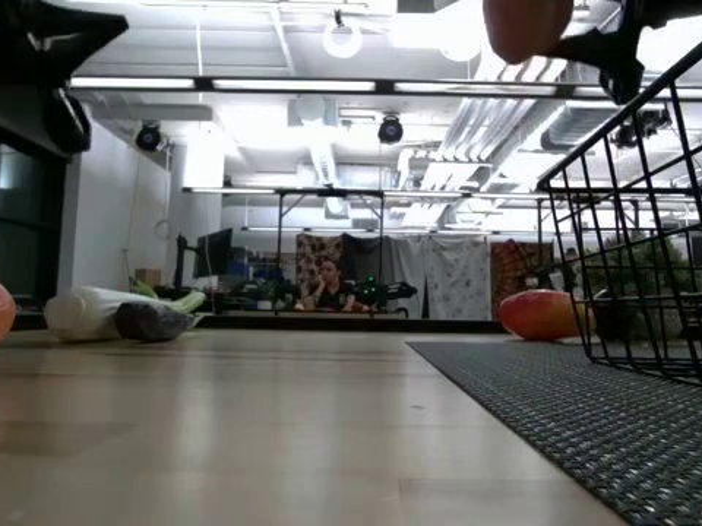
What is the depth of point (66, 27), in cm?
39.4
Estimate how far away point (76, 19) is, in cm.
39.7
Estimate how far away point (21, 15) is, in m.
0.38
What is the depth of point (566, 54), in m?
0.43
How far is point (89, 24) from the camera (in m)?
0.40
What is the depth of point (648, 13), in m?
0.41
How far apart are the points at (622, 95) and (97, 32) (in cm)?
47.7
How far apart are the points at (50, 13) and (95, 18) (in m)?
0.04
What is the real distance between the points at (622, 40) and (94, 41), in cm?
46.4
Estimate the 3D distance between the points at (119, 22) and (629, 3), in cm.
44.3
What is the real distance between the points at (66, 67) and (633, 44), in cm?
50.0
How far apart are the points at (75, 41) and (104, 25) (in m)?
0.03
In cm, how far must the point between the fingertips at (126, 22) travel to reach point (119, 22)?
0.9
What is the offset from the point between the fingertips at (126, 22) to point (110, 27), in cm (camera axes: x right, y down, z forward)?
-0.9, 0.9, -1.1
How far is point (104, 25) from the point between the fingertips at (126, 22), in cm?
2.1
